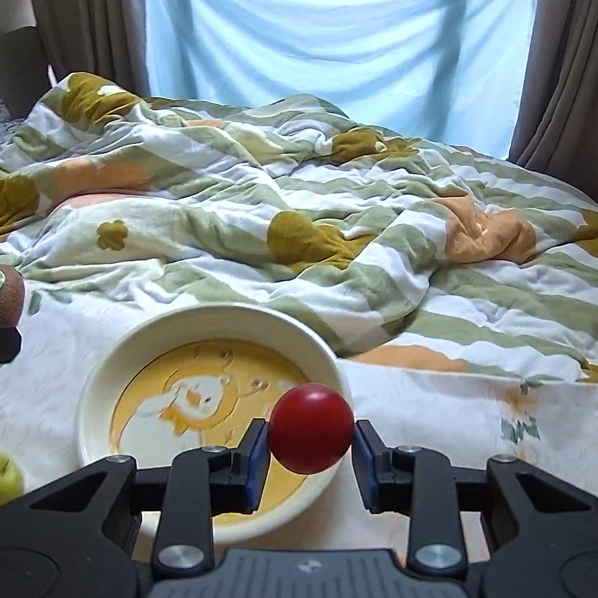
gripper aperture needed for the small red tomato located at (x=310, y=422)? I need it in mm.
about 26mm
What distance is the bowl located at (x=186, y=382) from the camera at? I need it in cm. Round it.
about 33cm
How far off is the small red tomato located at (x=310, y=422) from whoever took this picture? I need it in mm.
about 128mm
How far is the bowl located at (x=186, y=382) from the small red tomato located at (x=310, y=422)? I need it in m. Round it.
about 0.23m
